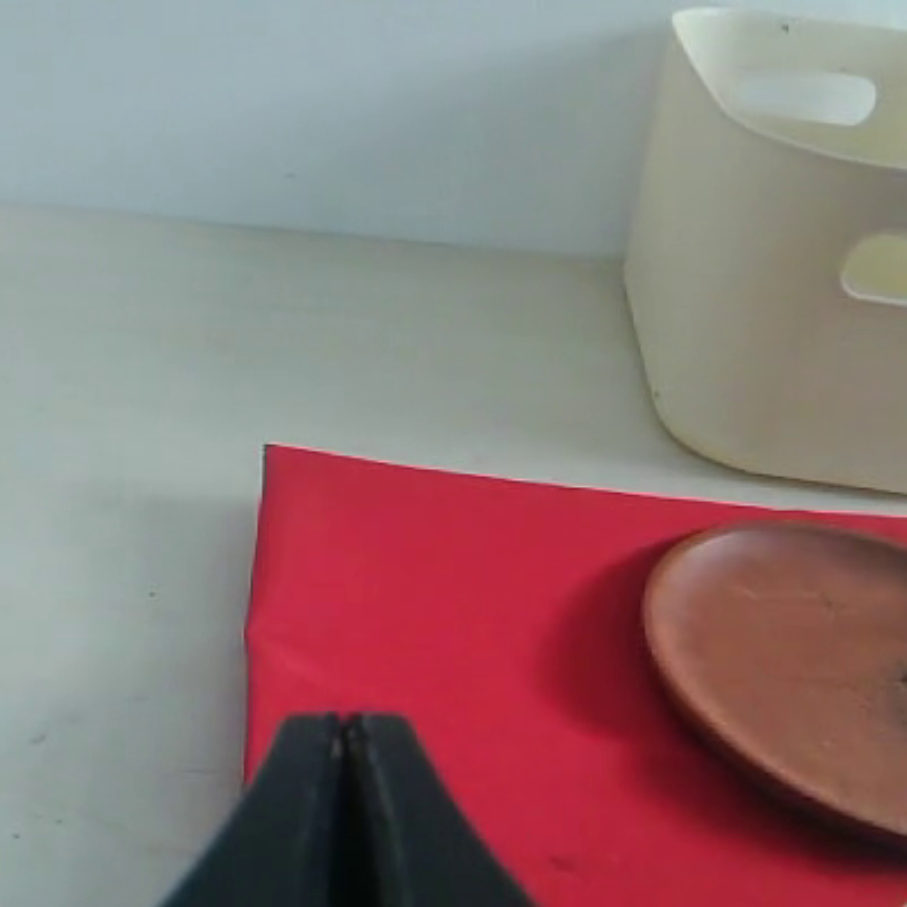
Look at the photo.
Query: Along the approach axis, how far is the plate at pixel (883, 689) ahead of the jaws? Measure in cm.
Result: Close to 22.0 cm.
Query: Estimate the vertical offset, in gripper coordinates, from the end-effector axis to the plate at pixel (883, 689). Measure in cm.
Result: It's 11.5 cm down.
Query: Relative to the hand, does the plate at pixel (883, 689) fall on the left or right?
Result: Right, no doubt.
